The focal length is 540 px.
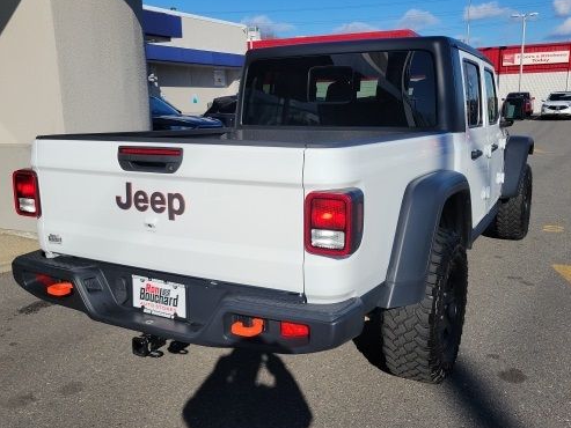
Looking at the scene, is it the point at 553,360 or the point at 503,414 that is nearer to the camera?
the point at 503,414

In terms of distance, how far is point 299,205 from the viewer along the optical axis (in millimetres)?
2261

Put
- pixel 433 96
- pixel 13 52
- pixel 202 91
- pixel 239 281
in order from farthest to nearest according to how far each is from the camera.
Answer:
pixel 202 91 > pixel 13 52 > pixel 433 96 > pixel 239 281

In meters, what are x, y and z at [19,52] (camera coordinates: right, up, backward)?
(-2.92, 1.77, -5.98)

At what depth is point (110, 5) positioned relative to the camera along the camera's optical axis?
21.5ft

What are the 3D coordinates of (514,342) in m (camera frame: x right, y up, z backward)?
(1.54, -0.87, -3.61)

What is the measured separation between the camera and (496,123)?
4860 mm

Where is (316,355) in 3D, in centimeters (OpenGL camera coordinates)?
(20, -92, -348)

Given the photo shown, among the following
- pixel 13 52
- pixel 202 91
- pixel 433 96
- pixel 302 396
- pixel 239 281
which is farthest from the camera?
pixel 202 91

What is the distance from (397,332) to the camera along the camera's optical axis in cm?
285

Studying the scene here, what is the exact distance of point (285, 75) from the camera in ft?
13.5

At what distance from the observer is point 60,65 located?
5901 mm

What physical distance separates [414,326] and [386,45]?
1951 mm

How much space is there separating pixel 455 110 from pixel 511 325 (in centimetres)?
162

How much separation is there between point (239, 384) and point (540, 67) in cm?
4848

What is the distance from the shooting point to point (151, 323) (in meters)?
2.70

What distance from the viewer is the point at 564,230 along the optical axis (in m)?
6.67

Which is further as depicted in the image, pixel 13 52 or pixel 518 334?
pixel 13 52

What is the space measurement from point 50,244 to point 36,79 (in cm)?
358

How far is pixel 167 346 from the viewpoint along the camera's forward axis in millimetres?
3628

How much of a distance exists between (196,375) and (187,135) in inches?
67.6

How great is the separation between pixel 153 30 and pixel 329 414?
49.8ft
